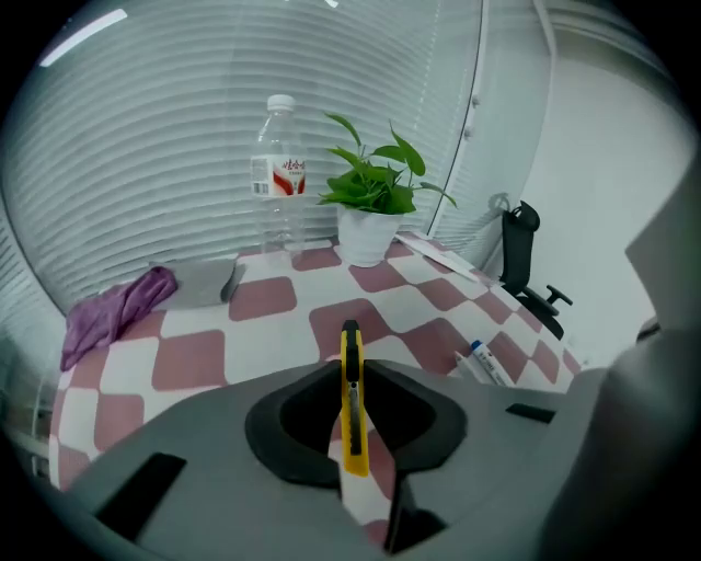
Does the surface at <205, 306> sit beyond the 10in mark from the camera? no
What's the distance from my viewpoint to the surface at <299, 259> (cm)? 26.3cm, roughly.
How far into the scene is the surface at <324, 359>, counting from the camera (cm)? 14.9cm, roughly.
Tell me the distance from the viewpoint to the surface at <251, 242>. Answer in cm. About 29.1cm from the camera.
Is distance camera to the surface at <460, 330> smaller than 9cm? no
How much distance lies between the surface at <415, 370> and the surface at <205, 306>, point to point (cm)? ~23.5cm
